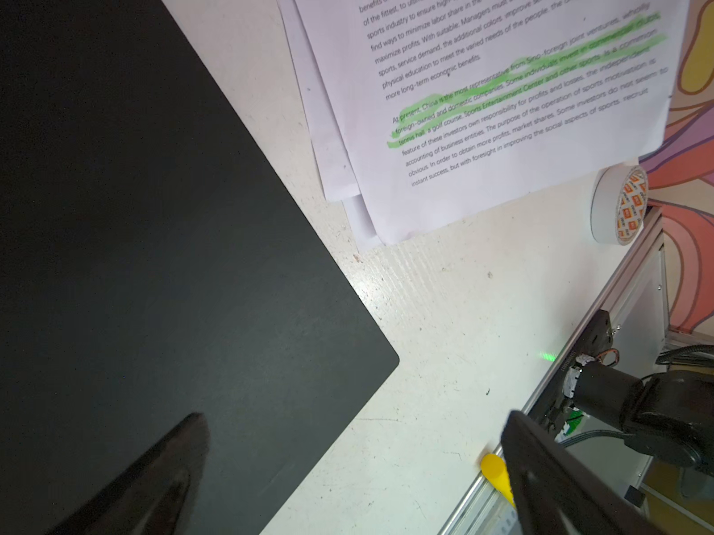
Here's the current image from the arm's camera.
[INFO] camera depth of the tape roll at (619, 204): 352 millimeters
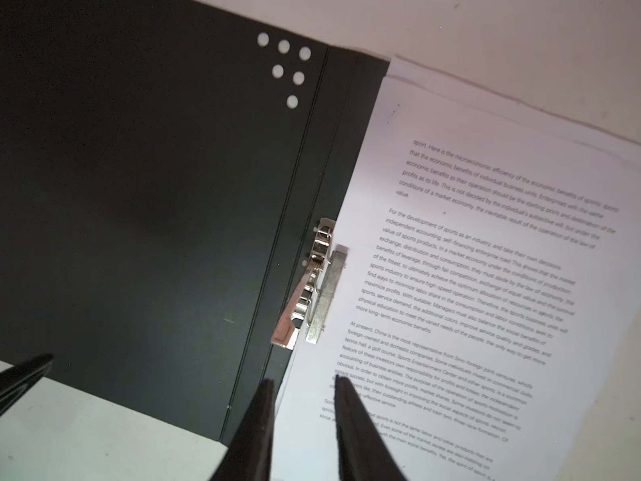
[INFO] camera depth of the spot at (325, 322): 210 millimeters
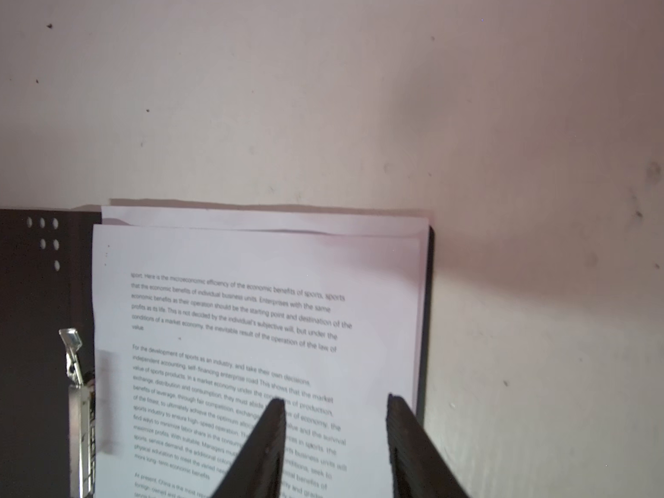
[INFO] camera depth of the spot at (92, 223): 204 millimeters
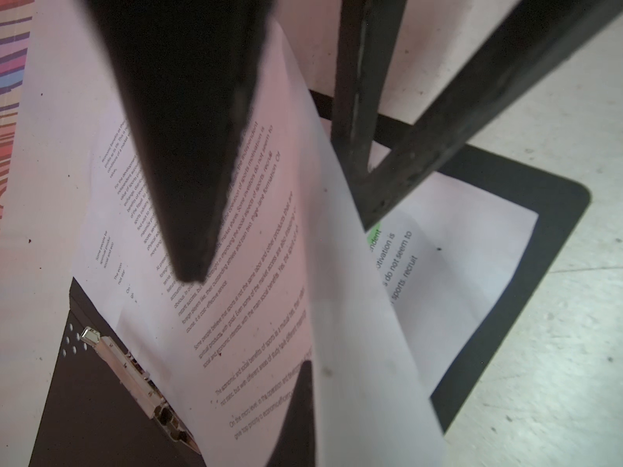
[INFO] camera depth of the clip bar at (125, 372): 179 millimeters
